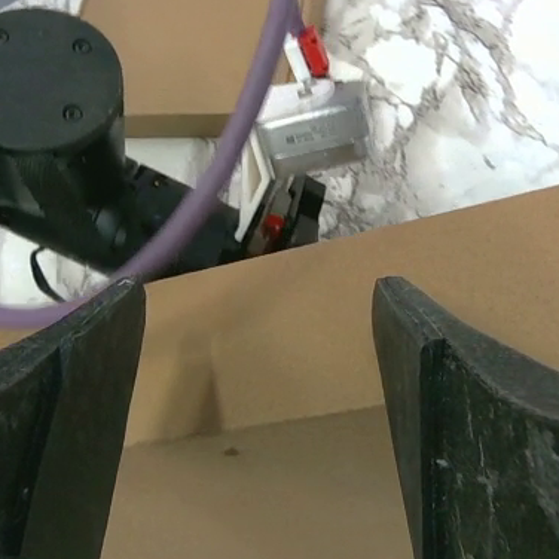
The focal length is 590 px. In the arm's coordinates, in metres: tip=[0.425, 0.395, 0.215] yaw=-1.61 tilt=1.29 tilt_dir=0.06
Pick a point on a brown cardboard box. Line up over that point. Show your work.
Brown cardboard box: pixel (182, 26)
Where the gripper would land: (279, 302)
Offset right in the image ≈ -0.123 m
Offset up in the image ≈ 0.252 m
Image right, in the arm's axes = (cos(yaw), sin(yaw)) = (cos(-1.61), sin(-1.61)) = (-0.039, -0.999)
Image up, in the arm's axes = (-sin(yaw), cos(yaw)) = (0.999, -0.039)
Move = offset right * image right + offset up * image up = -0.123 * (-0.039, -0.999) + 0.252 * (0.999, -0.039) = (0.257, 0.113) m
New position = tip + move = (0.425, 0.395) + (0.257, 0.113) = (0.682, 0.508) m
Distance to move = sqrt(0.257^2 + 0.113^2) = 0.281 m
Already lined up (within 0.02 m)? 0.281 >= 0.02, so no
